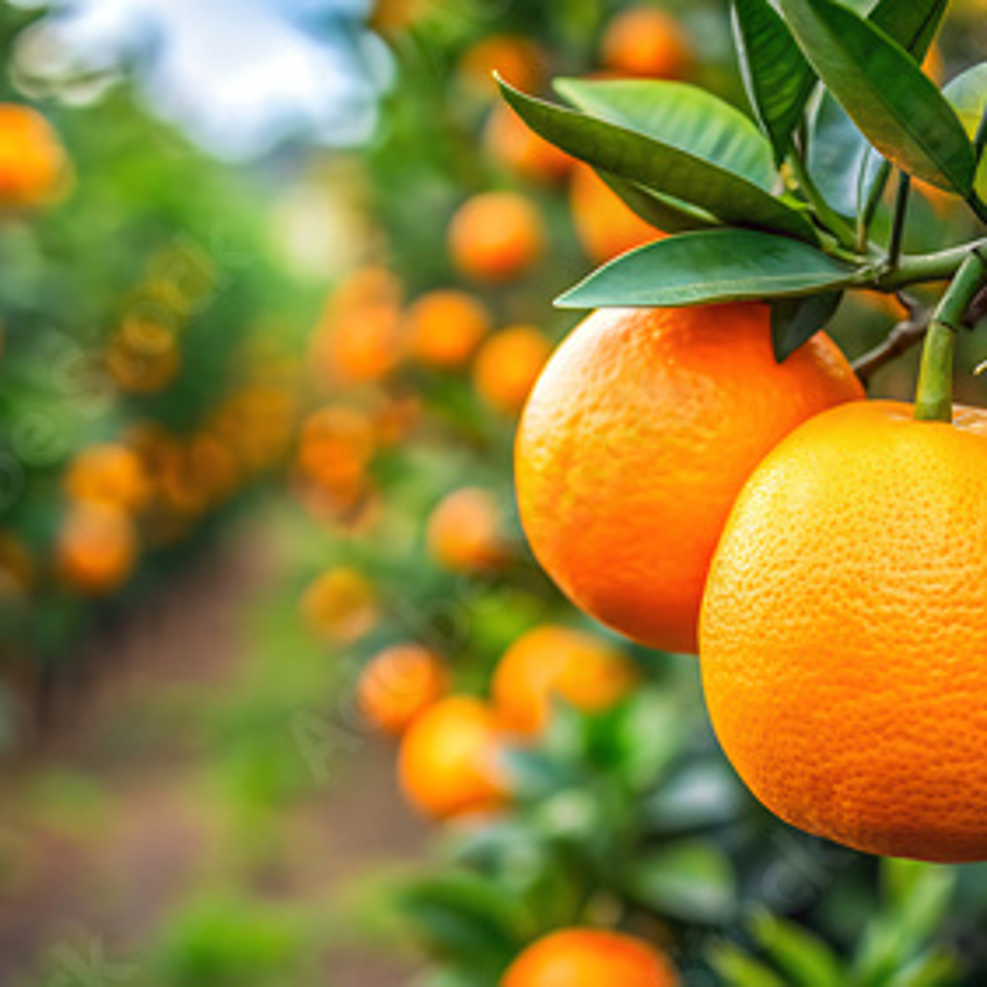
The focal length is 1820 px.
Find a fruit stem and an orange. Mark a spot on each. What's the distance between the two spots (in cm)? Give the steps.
Fruit stem: at (946, 341), depth ≈ 32.0 cm
Orange: at (929, 631), depth ≈ 30.3 cm
Difference across the image ≈ 5.0 cm
Depth difference = 32.0 − 30.3 = 1.7 cm
Straight-line distance = √(difference across the image² + depth difference²) = √(5.0² + 1.7²) = 5.3 cm
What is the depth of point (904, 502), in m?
0.31
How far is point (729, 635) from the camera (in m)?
0.32
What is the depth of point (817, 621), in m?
0.31
